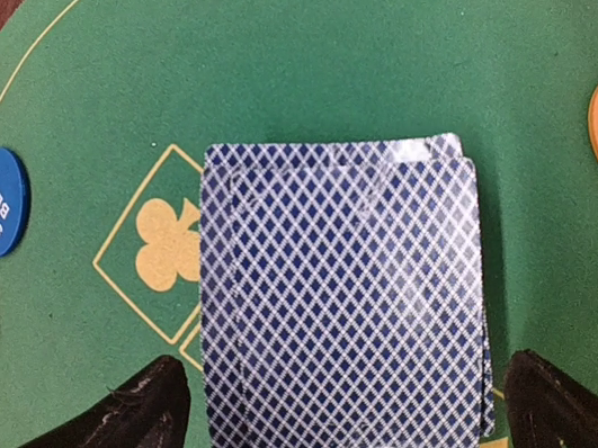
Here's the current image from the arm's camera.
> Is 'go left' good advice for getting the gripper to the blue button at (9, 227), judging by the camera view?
yes
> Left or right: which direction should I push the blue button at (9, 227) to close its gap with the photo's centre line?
right
